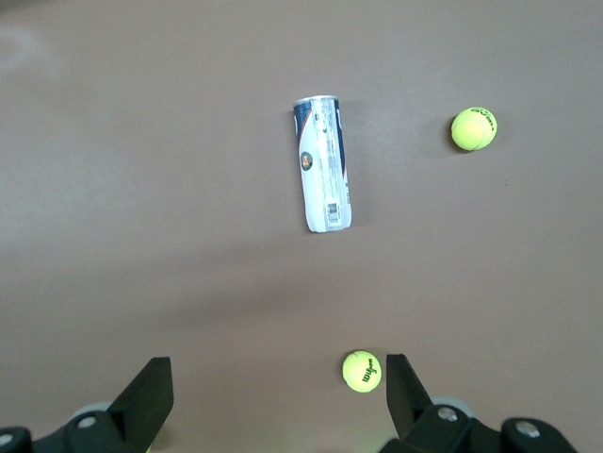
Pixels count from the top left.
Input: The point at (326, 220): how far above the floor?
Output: 2.6in
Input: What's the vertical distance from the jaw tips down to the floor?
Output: 19.3in
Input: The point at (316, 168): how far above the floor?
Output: 2.6in
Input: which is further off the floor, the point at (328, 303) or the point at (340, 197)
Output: The point at (340, 197)
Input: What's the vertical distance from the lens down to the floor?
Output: 25.3in
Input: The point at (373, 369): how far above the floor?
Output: 2.0in
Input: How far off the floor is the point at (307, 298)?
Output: 0.0in
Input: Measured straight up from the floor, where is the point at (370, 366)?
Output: 2.0in
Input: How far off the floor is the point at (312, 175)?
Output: 2.4in
